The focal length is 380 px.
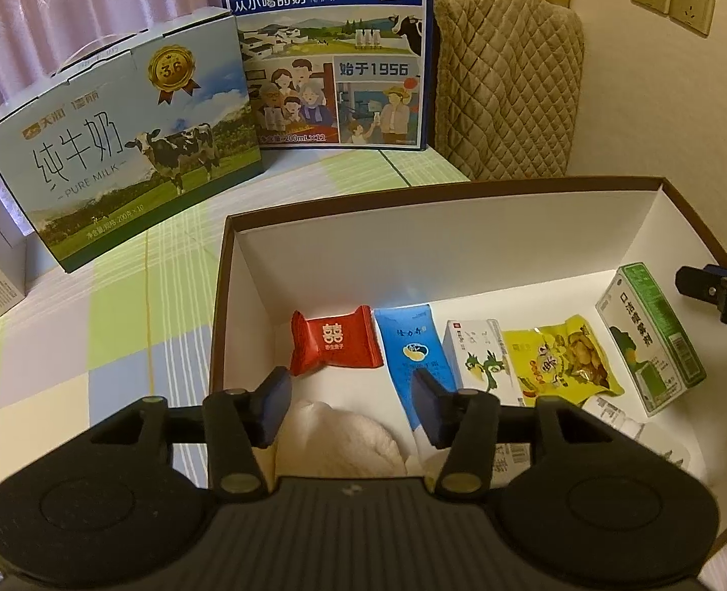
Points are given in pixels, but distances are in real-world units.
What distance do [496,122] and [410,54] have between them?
11.54 inches

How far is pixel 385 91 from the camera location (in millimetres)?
382

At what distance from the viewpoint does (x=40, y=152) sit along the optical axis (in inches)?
9.27

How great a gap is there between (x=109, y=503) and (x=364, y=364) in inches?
8.99

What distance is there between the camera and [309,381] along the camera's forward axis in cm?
26.9

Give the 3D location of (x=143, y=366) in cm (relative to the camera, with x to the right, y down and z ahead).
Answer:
(-18.5, 6.2, 27.6)

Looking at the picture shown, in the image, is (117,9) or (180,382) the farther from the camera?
(117,9)

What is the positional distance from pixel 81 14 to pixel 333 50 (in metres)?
1.07

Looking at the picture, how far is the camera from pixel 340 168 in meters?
0.42

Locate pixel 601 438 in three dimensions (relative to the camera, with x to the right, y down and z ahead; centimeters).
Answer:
(5.5, 3.3, 7.0)

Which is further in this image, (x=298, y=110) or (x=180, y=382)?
(x=298, y=110)

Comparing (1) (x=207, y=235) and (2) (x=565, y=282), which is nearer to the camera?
(2) (x=565, y=282)

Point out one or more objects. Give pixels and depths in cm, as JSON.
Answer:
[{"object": "blue sachet", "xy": [412, 345], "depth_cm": 27.0}, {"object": "red candy", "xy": [333, 340], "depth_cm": 26.3}, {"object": "box", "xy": [412, 259], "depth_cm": 26.1}]

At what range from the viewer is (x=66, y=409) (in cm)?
24.6

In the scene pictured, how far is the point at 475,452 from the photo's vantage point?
0.07m

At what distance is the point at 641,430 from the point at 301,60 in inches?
18.45

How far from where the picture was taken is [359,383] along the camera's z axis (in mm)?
268

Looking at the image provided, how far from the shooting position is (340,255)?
0.809 feet
